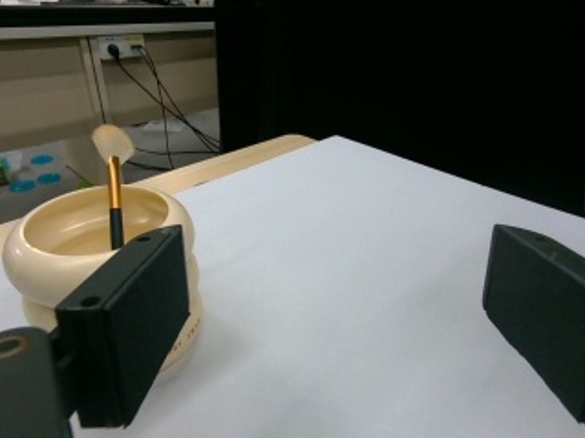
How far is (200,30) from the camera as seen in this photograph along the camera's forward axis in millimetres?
1611

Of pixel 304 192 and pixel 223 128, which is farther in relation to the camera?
pixel 223 128

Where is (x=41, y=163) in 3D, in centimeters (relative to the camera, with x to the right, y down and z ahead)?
(-128.0, -28.5, 204.0)

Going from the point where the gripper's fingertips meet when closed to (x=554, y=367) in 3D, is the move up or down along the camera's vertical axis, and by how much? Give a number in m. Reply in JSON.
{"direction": "down", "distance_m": 0.022}

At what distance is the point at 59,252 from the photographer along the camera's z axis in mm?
256

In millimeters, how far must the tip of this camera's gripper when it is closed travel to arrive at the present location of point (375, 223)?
324

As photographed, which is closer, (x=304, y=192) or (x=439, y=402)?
(x=439, y=402)

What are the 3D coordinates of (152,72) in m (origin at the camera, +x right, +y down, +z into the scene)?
(-0.543, -0.574, 1.551)

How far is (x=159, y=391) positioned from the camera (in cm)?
24.6

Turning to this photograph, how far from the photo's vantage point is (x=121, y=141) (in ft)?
0.870

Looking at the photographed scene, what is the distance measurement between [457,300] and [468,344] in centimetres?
4.7

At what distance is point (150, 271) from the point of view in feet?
0.257

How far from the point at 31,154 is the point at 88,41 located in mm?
948

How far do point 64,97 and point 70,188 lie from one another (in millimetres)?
571

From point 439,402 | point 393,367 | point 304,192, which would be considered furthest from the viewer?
point 304,192

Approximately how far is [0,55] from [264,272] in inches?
53.40

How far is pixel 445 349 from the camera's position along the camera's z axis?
0.283 m

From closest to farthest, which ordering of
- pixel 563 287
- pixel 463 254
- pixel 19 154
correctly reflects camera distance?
pixel 563 287
pixel 463 254
pixel 19 154

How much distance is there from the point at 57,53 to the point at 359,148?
48.00 inches

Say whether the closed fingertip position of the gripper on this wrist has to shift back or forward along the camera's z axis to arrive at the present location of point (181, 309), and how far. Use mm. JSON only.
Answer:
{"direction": "back", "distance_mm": 20}

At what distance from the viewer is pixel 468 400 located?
0.248m

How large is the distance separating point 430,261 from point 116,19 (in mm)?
1305

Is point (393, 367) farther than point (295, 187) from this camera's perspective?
No

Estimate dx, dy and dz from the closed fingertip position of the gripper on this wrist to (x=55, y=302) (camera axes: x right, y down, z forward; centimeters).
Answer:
(-13.5, 3.6, 9.2)

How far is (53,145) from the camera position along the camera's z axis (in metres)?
2.038

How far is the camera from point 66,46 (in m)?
1.334

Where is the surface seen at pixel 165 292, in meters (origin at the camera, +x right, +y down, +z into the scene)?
(-0.027, 0.016, 0.085)
